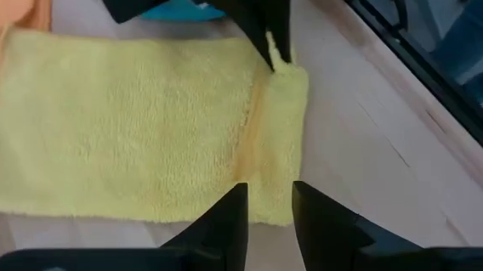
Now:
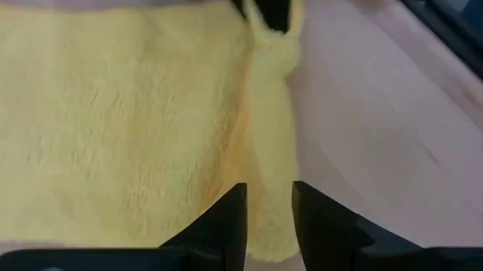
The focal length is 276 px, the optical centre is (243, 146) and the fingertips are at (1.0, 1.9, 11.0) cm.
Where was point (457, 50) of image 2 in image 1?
[425, 81]
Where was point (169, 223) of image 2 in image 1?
[193, 202]
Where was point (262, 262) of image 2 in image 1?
[267, 225]
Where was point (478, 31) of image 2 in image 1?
[442, 68]
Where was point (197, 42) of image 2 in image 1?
[214, 66]
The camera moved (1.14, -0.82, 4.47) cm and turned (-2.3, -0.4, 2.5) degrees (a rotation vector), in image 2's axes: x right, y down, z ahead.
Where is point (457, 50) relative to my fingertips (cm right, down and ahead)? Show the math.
In image 1: (425, 81)
Lens distortion: small
Without the rotation = (425, 81) rotated by (2.3, 0.4, -2.5) degrees = (426, 61)
Disparity in x = 426 - 457 = -31 px
Pixels from centre = 426 - 243 = 183 px
Depth = (focal length · move right - pixels from centre · move ahead) / disparity = (276 · 1.14 - 183 · 4.47) / (-31) = (314.64 - 818.01) / (-31) = -503.37 / (-31) = 16.2 cm
Right of the camera ≈ 12.8 cm
Down from the camera ≈ -5.7 cm
From the fingertips = (right, down, depth) - fingertips = (12.8, -5.7, 16.2) - (1.0, 1.9, 11.0) = (11.8, -7.6, 5.2) cm
Between the fingers? no
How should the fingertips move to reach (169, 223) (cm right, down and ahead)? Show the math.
In image 1: (193, 202)
Lens distortion: small
Without the rotation = (193, 202) rotated by (2.3, 0.4, -2.5) degrees = (198, 193)
Disparity in y = 193 - 223 = -30 px
Pixels from centre = 193 - 146 = 47 px
Depth = (focal length · move down - pixels from centre · move ahead) / disparity = (276 · (-0.82) - 47 · 4.47) / (-30) = (-226.32 - 210.09) / (-30) = -436.41 / (-30) = 14.5 cm
Right of the camera = (x - centre x) · depth / focal length = (169 - 243) · 14.5 / 276 = -3.9 cm
Down from the camera = (y - centre y) · depth / focal length = (223 - 146) · 14.5 / 276 = 4.0 cm
From the fingertips = (right, down, depth) - fingertips = (-3.9, 4.0, 14.5) - (1.0, 1.9, 11.0) = (-4.9, 2.1, 3.5) cm
Between the fingers? no
